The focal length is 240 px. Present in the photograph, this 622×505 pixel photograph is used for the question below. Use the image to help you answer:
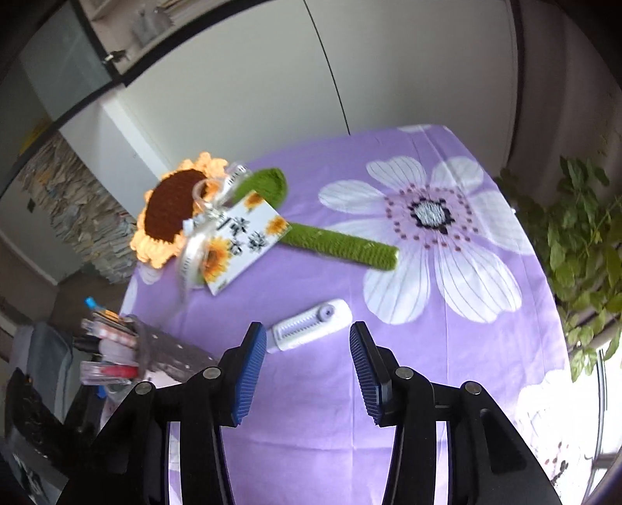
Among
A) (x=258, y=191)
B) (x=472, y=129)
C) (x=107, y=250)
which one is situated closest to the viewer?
(x=258, y=191)

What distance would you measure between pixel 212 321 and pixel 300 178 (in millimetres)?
226

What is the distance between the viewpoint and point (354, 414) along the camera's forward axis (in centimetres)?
15.6

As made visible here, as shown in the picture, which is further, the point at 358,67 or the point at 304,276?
the point at 358,67

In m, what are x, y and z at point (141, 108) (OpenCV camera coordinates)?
(-0.452, -0.424, 0.423)

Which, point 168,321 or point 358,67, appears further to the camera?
point 358,67

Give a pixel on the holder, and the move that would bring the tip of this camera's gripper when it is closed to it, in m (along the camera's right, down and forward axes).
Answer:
[163,350], offset (-0.110, 0.027, 0.019)

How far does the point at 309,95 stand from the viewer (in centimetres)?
46.0

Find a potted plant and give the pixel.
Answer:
(583, 241)

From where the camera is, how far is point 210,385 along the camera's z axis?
69 millimetres

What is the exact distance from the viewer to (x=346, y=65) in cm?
39.1

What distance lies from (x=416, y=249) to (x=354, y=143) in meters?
0.23

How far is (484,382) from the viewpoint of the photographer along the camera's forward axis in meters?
0.13

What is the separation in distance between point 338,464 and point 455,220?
9.98 inches

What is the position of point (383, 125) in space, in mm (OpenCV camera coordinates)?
(192, -361, 520)

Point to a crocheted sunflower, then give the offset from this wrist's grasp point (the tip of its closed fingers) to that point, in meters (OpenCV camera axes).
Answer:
(175, 210), offset (-0.186, -0.113, 0.160)

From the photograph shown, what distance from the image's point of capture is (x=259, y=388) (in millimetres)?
189

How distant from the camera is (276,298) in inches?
9.24

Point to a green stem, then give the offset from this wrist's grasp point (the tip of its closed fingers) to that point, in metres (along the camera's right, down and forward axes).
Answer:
(342, 243), offset (0.030, -0.057, 0.091)

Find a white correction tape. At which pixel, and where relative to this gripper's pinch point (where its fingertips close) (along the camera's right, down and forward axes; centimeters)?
[309,324], offset (0.0, 1.3, 6.6)

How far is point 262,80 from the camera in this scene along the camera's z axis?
0.42m

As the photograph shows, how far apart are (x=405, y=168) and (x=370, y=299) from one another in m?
0.19
